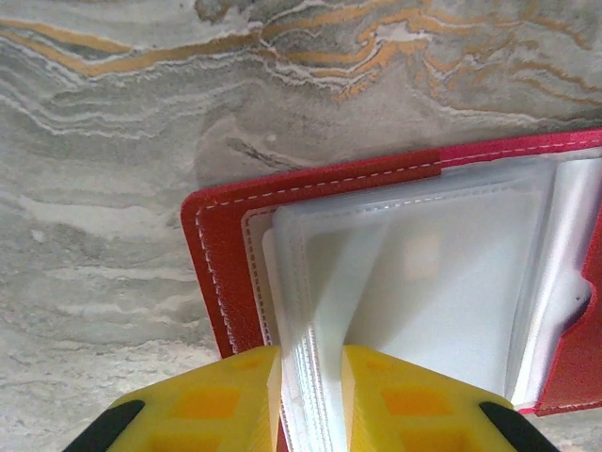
How do I reposition the tool tip sideways and up or down so it's aimed at the red cover located at column 222, row 245 in centimeters? Number only. Count right and up as positive. [-2.0, 3.2]
